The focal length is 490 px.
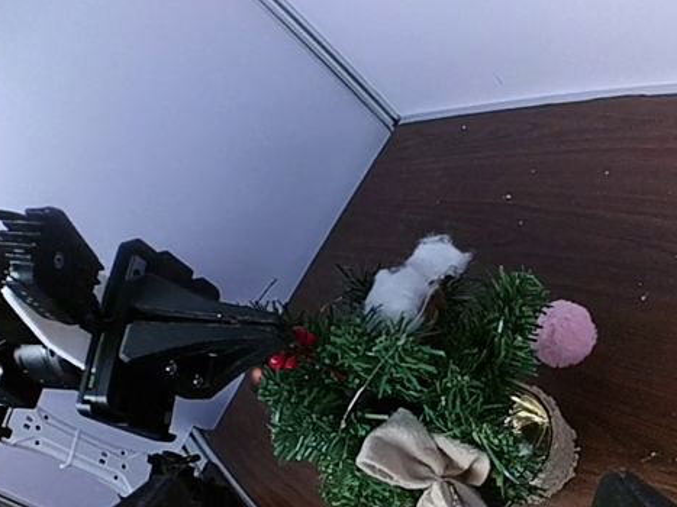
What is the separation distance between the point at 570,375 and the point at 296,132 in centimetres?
66.3

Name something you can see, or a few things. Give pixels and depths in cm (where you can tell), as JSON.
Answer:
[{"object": "pink pom-pom", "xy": [566, 333], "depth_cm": 37.3}, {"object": "gold bell", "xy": [529, 412], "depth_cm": 36.2}, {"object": "white cotton tuft", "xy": [413, 274], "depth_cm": 27.3}, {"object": "beige burlap bow", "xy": [442, 477], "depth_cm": 23.6}, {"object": "red berry sprig", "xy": [277, 359]}]

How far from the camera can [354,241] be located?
0.822m

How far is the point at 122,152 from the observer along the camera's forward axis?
2.419ft

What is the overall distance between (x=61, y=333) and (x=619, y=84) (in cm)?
68.7

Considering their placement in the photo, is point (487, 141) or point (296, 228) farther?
point (296, 228)

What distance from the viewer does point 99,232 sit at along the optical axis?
0.730 meters

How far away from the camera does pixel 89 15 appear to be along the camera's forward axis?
0.673 meters

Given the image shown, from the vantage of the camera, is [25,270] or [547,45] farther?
[547,45]

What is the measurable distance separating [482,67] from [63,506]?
3.441 ft

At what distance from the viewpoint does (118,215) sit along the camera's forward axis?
0.744 meters

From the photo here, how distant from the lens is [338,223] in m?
0.894

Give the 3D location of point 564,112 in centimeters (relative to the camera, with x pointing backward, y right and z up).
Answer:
(-62.4, 31.7, 20.1)

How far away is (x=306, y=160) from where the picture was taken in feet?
3.013

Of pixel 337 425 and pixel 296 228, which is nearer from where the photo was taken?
pixel 337 425

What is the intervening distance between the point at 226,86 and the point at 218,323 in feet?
2.286

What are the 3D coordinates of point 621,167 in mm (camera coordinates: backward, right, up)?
(-500, 327, 101)

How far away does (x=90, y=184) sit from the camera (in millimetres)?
715
